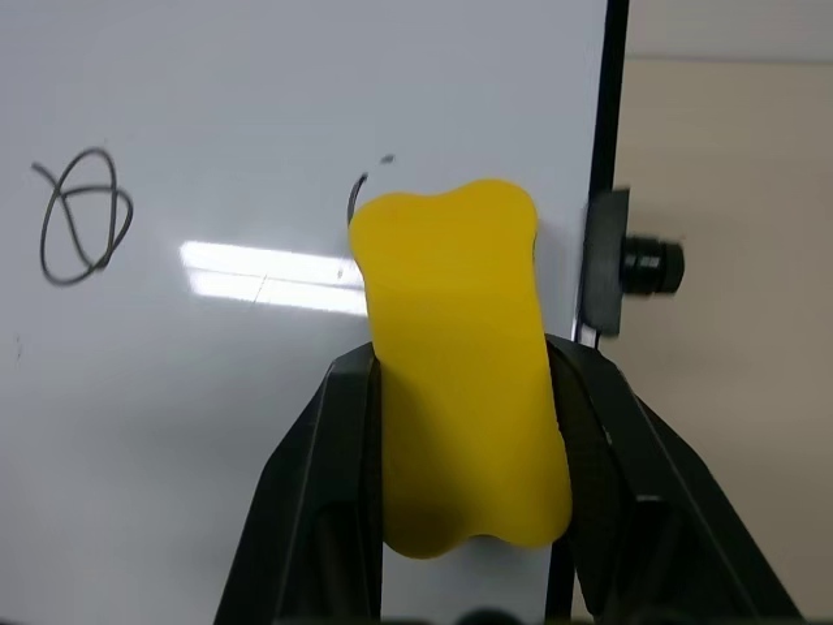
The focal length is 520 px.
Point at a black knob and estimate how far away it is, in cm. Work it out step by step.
Location: (652, 270)
Edge pixels: (650, 293), (655, 238)
Size in the image = sqrt((655 - 650)^2 + (293 - 238)^2) = 55 px
True size ≈ 1.3 cm
Depth = focal length * true size / size in the image = 520 * 1.3 / 55 = 12.3 cm
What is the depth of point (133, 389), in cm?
13.1
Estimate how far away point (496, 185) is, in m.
0.101
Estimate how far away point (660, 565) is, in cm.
6.4
